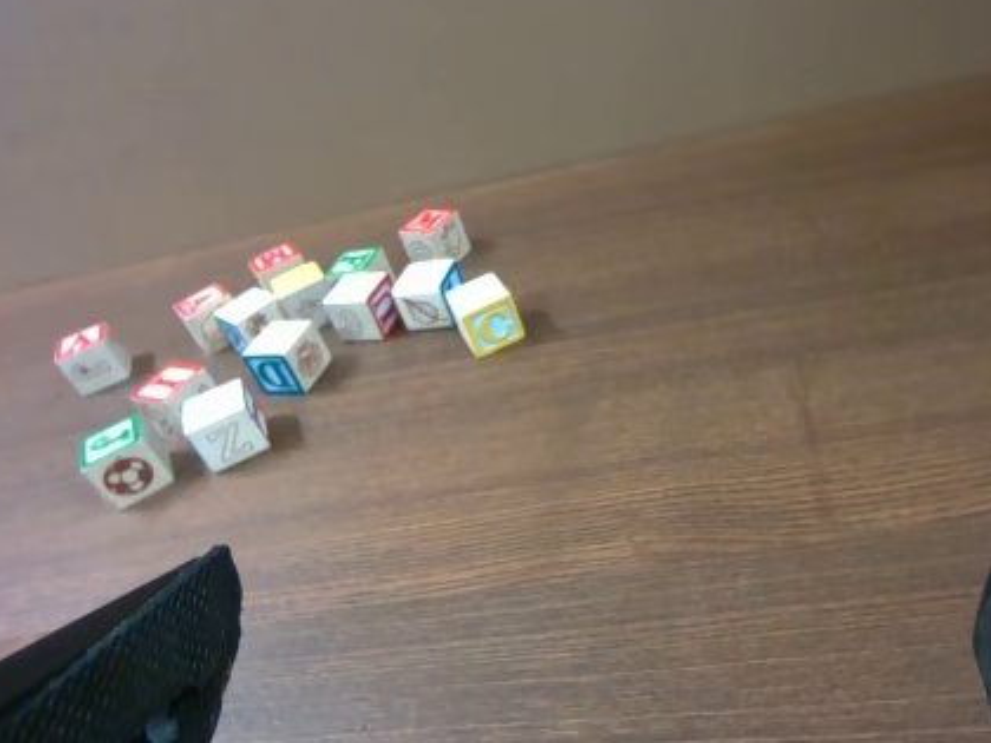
For a two-finger grasp, how wide is the pale cube at (93, 362)? Around 0.036m.
